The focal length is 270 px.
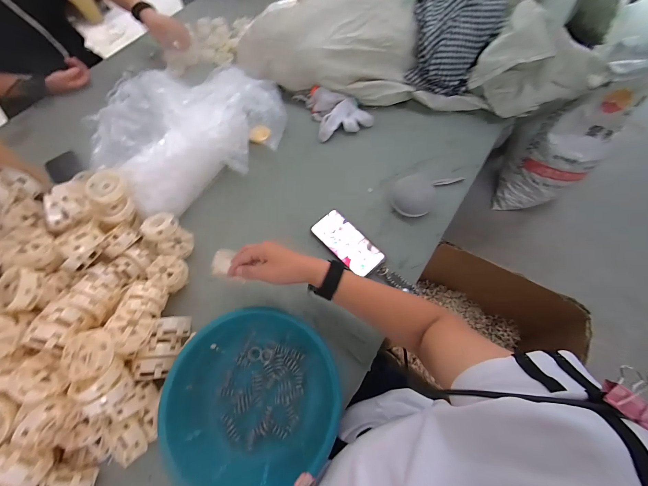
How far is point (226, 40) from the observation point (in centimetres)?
89.4

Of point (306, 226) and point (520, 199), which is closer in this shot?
point (306, 226)

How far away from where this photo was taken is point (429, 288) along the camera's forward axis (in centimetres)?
118.8

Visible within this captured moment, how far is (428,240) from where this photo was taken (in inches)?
23.42

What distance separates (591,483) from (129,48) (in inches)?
51.25

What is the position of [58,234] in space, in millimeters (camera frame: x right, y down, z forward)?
(-480, -15, 493)

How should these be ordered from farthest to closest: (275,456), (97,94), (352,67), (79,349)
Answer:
(97,94)
(352,67)
(275,456)
(79,349)

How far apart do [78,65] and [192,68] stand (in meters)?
0.32

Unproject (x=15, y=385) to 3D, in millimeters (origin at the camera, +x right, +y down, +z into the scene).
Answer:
(-413, 191, 364)

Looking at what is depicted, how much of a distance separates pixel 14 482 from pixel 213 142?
0.61 meters

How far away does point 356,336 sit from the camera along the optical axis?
52.4 centimetres

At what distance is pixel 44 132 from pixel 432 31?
1.06 metres

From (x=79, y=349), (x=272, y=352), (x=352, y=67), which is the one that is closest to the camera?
(x=79, y=349)

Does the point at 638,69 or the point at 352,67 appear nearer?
the point at 352,67

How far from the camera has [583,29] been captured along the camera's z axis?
3.589 feet

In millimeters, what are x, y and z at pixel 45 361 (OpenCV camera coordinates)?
(-401, 170, 392)

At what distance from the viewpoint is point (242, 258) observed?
41.4cm

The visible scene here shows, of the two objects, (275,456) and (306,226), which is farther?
(306,226)

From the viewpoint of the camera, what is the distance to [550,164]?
3.784 ft

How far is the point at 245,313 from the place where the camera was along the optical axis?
47.2 cm

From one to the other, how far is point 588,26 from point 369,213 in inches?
50.91

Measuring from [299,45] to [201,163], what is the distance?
15.03 inches

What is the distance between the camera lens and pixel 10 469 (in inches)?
13.28
